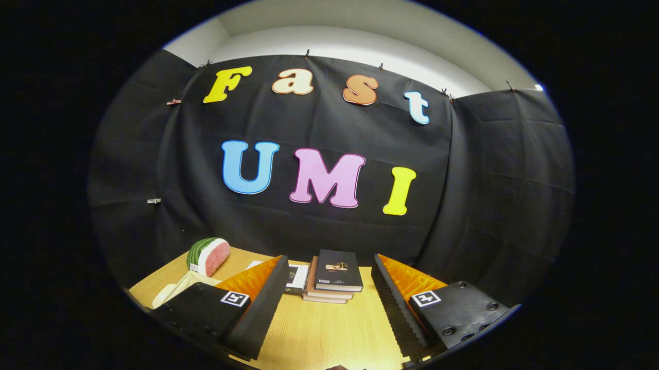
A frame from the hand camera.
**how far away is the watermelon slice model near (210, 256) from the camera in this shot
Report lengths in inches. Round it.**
Its depth is about 20in.

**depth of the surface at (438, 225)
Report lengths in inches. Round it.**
38in or so.

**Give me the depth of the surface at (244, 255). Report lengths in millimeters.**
Approximately 744mm.

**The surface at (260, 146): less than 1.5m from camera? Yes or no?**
Yes.

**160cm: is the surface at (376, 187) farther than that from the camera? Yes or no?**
No.

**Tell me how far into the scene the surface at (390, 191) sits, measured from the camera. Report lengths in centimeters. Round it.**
Roughly 91cm.

